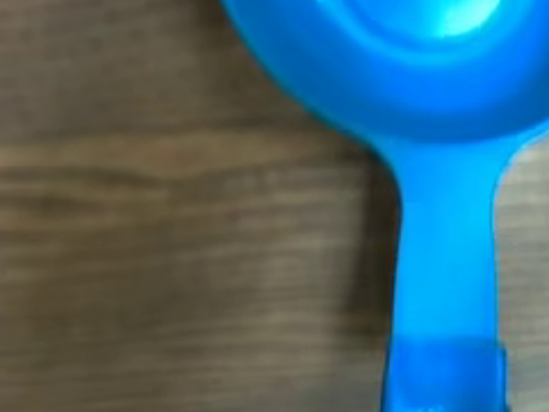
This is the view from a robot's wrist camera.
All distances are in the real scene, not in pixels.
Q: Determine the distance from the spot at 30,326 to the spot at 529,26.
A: About 0.143 meters
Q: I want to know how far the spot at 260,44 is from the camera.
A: About 0.137 meters
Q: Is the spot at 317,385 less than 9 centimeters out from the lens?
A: No
